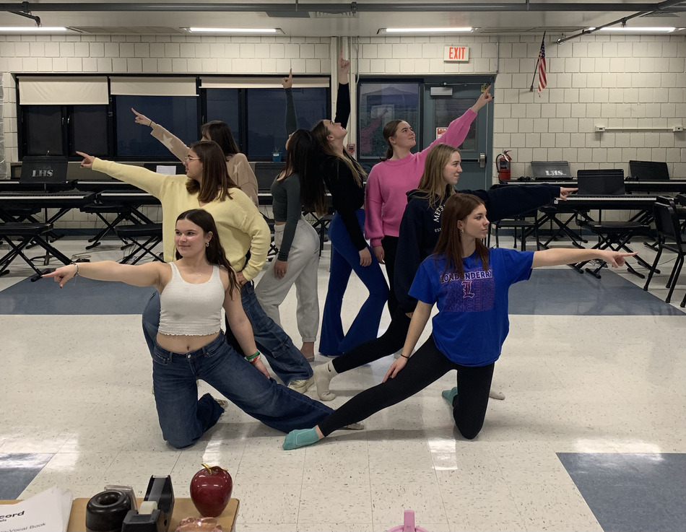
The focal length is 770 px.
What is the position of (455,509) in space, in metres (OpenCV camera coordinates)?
(0.43, 0.94, 2.96)

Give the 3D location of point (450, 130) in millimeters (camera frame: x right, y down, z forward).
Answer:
(638, -808, 4570)

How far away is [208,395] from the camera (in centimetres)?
382

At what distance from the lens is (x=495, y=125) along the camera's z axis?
11.6 metres

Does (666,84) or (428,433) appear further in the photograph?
(666,84)

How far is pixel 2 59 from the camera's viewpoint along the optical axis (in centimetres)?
1155

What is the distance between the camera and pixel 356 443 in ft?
11.9

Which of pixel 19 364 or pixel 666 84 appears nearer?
pixel 19 364

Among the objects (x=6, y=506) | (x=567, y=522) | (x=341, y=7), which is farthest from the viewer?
(x=341, y=7)

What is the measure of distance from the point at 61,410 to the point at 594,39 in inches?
391

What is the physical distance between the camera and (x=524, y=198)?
387 cm

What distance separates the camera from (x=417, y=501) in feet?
9.96

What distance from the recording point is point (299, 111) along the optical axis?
1196cm

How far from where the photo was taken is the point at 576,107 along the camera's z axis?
11531mm

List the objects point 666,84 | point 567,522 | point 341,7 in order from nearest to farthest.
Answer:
1. point 567,522
2. point 341,7
3. point 666,84

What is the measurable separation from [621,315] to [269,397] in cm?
373

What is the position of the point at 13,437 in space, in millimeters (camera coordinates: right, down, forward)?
(-1590, 829, 3705)

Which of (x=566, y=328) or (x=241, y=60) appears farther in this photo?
(x=241, y=60)

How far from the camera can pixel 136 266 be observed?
3105 mm

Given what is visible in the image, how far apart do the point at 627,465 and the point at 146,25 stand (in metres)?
8.72

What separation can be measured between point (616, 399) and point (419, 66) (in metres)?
8.17

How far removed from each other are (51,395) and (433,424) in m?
2.14

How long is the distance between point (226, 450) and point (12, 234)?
5.27 meters
